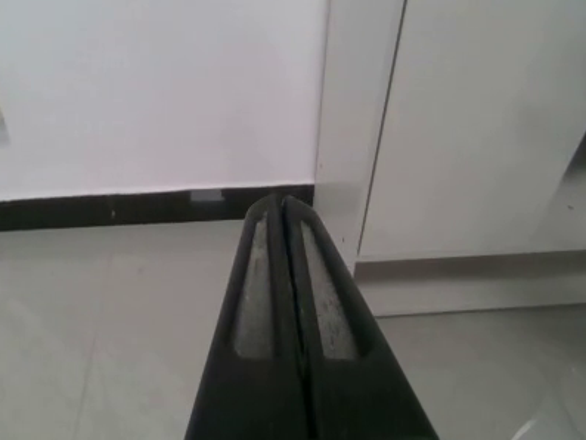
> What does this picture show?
A dark two-fingered gripper with grey inner panels points towards a pale wall and a light-coloured cabinet standing on a tiled floor.
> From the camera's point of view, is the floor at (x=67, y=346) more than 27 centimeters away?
yes
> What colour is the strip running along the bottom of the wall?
The strip is black.
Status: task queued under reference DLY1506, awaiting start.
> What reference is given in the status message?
The reference is DLY1506.
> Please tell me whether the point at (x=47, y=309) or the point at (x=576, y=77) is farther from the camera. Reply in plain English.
In this photo, of the point at (x=47, y=309) and the point at (x=576, y=77), the more distant one is the point at (x=47, y=309).
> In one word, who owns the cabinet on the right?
Unknown
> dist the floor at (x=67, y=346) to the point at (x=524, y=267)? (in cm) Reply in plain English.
The distance separating the floor at (x=67, y=346) and the point at (x=524, y=267) is roughly 68 centimeters.
